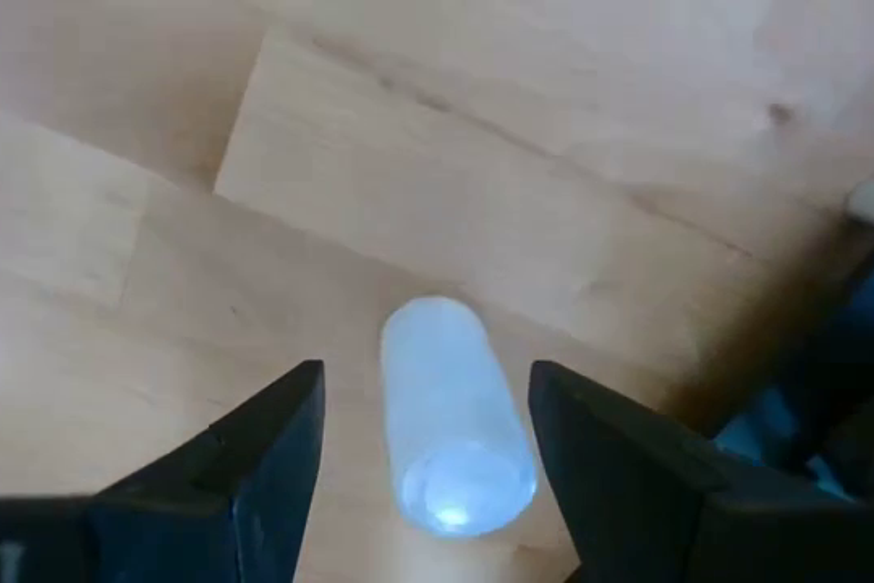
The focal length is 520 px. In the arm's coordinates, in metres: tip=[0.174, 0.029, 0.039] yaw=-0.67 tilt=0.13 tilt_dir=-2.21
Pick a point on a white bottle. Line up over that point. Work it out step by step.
White bottle: at (457, 436)
Where the gripper would land: (425, 264)
Gap right in the image: about 0.003 m
Gap up in the image: about -0.008 m
Image right, in the arm's axes = (cos(yaw), sin(yaw)) = (cos(-0.67), sin(-0.67)) = (0.784, -0.621)
Image up, in the arm's axes = (-sin(yaw), cos(yaw)) = (0.621, 0.784)
Move = gap right * image right + gap up * image up = 0.003 * (0.784, -0.621) + (-0.008) * (0.621, 0.784) = (-0.003, -0.008) m
Goal = tip + move = (0.174, 0.029) + (-0.003, -0.008) = (0.171, 0.021) m
Length of the move = sqrt((-0.003)^2 + (-0.008)^2) = 0.009 m
Lined up to begin with (within 0.02 m)? 0.009 < 0.02, so yes
